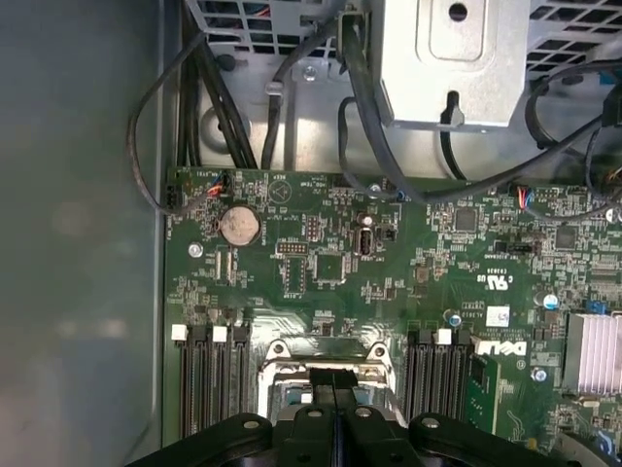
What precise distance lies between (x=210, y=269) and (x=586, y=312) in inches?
8.39

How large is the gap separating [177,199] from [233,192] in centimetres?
2.9

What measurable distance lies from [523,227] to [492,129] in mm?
104

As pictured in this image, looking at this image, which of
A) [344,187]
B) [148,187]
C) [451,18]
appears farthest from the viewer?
[344,187]

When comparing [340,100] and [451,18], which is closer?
[451,18]

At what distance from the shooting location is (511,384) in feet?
0.723

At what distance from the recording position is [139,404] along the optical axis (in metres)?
0.187

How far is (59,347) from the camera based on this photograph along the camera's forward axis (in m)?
0.118

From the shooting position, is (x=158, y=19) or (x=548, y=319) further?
(x=548, y=319)

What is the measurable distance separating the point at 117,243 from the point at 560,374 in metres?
0.246

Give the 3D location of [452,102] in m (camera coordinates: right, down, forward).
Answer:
(0.047, -0.045, 0.128)

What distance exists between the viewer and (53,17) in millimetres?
108

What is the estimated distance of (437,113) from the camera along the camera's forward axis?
0.127 m

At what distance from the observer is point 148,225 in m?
0.190

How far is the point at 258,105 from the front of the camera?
0.727 feet

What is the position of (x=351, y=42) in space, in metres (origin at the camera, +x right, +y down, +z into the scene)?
(0.015, -0.072, 0.140)

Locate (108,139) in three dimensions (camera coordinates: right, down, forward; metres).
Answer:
(-0.077, -0.038, 0.145)

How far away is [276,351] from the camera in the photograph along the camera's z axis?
0.214 m

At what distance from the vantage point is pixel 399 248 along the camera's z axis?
0.213m

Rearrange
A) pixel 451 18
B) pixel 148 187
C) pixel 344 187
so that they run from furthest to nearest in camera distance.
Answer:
pixel 344 187 > pixel 148 187 > pixel 451 18

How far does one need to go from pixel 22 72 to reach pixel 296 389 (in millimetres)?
174

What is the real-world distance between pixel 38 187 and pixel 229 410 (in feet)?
0.515
